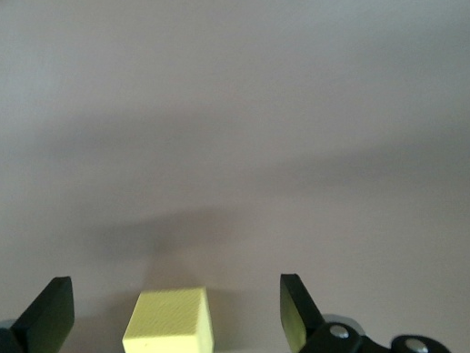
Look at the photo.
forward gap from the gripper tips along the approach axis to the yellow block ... 9.9 centimeters
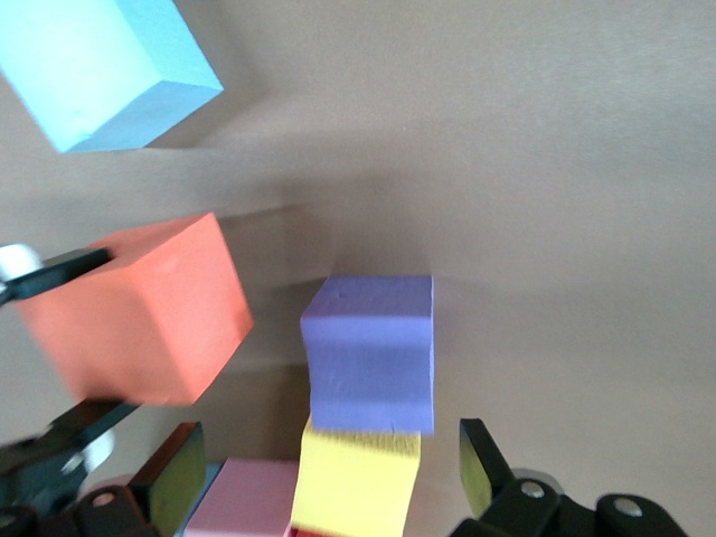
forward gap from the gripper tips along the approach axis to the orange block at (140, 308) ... 1.8 centimeters
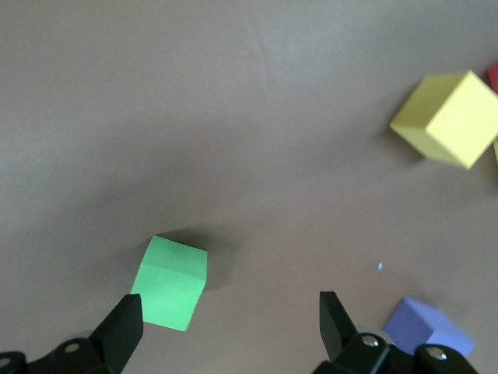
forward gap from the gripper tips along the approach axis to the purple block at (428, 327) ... 16.1 centimeters
